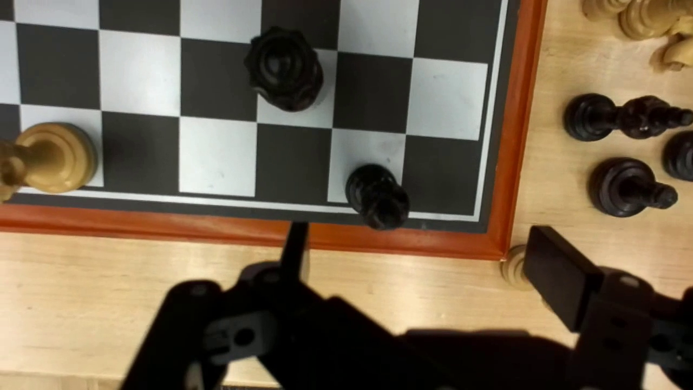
> Say how far the spot at pixel column 528, row 290 is from the black pawn near column 378, row 196. Use cm. Digits only.
14.3
> Tell me the distance between the spot at pixel column 61, row 361 and the spot at pixel column 674, row 346. Use cm. Digits only.
31.3
